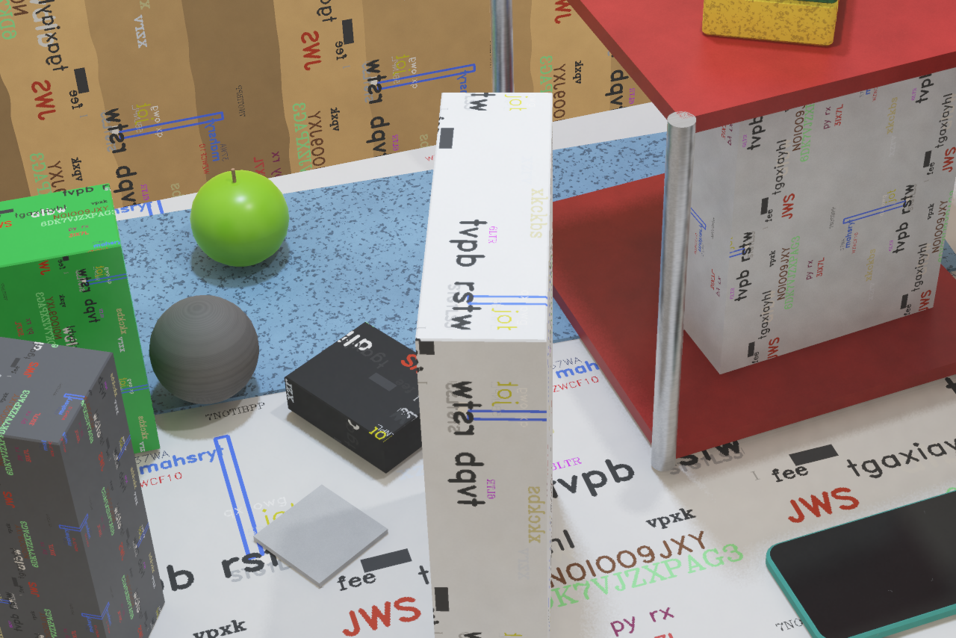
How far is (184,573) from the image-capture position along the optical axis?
1.03 meters

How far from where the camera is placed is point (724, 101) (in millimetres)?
933

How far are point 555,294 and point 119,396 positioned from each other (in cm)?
37.1

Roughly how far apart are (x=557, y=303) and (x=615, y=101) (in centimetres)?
65.1

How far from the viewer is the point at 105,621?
0.93 m

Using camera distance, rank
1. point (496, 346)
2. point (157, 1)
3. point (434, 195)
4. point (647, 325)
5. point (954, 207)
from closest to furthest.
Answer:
point (496, 346), point (434, 195), point (647, 325), point (954, 207), point (157, 1)

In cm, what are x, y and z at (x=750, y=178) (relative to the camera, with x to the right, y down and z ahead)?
(15.4, -7.9, 102.9)

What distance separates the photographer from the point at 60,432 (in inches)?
33.36

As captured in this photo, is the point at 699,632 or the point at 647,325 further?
the point at 647,325

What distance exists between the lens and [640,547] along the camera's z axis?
103.3 cm

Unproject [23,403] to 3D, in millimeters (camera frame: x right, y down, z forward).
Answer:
(-215, 40, 864)

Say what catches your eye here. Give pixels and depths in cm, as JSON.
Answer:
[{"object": "tile", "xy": [320, 535], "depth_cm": 104.1}, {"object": "ball", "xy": [204, 349], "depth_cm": 108.5}]

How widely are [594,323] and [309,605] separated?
276 mm

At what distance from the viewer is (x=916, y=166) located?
1.08 metres

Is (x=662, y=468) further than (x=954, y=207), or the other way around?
(x=954, y=207)

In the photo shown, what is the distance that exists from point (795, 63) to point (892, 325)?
25.7 centimetres

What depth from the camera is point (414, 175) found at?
130.7cm

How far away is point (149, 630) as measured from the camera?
991 mm
